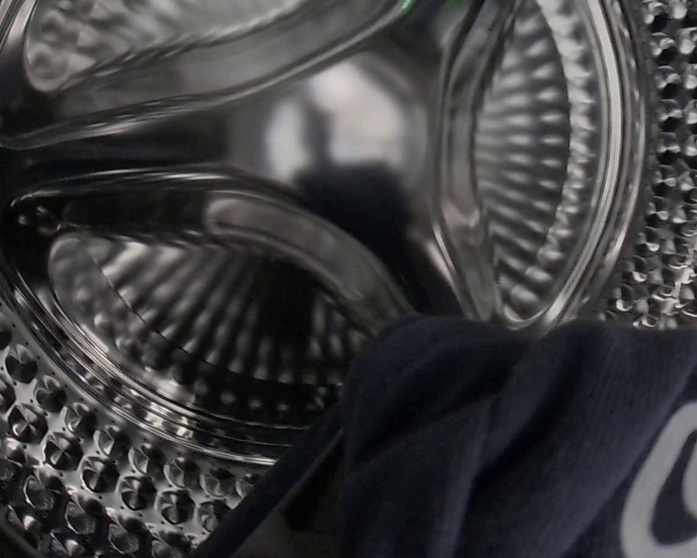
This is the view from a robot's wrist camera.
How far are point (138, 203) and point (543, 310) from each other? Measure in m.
roughly 0.299 m

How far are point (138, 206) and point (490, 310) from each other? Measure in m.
roughly 0.235 m

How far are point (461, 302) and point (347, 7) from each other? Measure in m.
roughly 0.180 m

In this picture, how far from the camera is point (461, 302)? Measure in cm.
roughly 19.6 cm

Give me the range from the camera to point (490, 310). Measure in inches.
roughly 8.4 in

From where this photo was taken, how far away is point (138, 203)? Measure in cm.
roughly 16.1 cm

